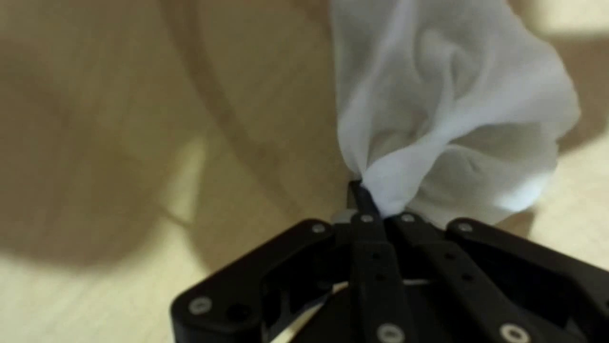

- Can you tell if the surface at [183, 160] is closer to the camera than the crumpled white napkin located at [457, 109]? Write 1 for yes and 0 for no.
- 0
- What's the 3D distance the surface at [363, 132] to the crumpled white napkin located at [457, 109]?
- The Euclidean distance from the surface at [363, 132] to the crumpled white napkin located at [457, 109] measures 4 cm.
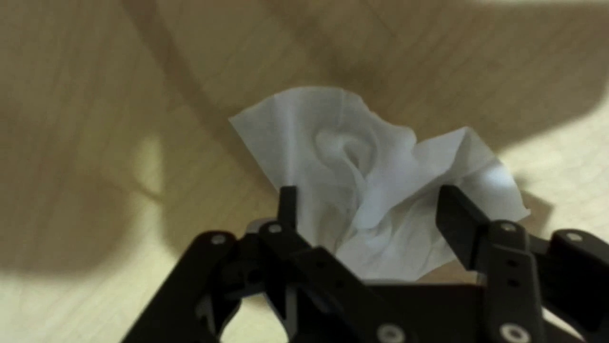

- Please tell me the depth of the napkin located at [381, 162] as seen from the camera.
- The distance between the lens and the napkin located at [381, 162] is 16 cm.
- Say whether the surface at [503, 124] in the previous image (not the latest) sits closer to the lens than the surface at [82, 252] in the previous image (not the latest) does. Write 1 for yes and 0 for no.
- 1
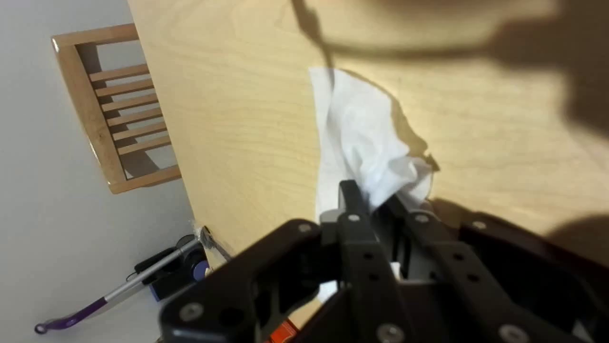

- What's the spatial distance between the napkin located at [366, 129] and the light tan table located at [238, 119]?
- The Euclidean distance from the napkin located at [366, 129] to the light tan table located at [238, 119] measures 18 cm.
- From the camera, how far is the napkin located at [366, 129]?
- The camera depth at the napkin located at [366, 129] is 16 cm.
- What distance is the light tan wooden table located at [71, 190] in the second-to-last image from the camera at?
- The light tan wooden table located at [71, 190] in the second-to-last image lies at roughly 20 cm from the camera.
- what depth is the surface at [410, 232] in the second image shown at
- The camera depth at the surface at [410, 232] in the second image shown is 18 cm.
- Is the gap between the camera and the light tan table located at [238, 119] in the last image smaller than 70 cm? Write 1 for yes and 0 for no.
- 1
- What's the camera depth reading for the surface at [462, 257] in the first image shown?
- The depth of the surface at [462, 257] in the first image shown is 10 cm.
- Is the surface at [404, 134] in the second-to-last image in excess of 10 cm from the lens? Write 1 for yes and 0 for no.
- 1
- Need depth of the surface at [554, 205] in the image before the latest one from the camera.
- The range from the camera to the surface at [554, 205] in the image before the latest one is 17 cm.
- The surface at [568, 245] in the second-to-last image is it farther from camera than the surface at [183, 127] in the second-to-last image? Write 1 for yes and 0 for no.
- 0
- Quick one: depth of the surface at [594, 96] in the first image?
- The surface at [594, 96] in the first image lies at roughly 14 cm from the camera.
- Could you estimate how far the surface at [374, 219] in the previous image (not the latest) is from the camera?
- From the lens, the surface at [374, 219] in the previous image (not the latest) is about 17 cm away.
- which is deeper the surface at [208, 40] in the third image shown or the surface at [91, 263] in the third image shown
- Depth comparison of the surface at [208, 40] in the third image shown and the surface at [91, 263] in the third image shown: the farther is the surface at [91, 263] in the third image shown.
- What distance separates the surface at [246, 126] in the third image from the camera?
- The camera is separated from the surface at [246, 126] in the third image by 31 cm.
